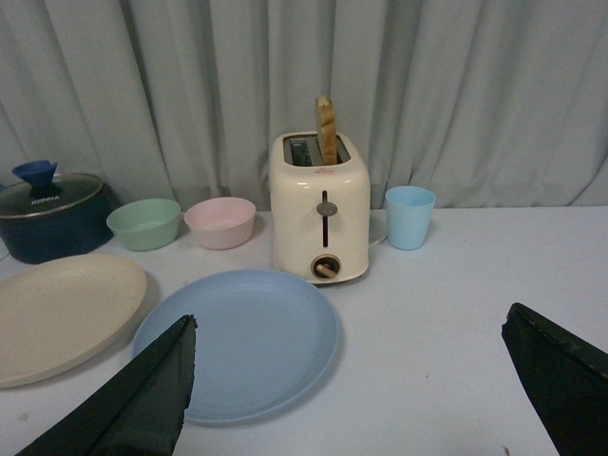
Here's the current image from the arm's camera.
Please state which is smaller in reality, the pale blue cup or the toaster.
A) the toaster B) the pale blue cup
B)
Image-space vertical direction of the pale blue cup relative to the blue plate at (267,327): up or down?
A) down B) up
B)
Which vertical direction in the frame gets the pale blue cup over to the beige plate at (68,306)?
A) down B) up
A)
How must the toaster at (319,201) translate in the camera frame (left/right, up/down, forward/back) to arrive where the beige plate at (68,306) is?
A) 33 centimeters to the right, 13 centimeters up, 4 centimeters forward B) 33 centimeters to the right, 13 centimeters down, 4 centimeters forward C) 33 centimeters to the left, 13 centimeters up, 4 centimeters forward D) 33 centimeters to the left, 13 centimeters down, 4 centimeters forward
D)
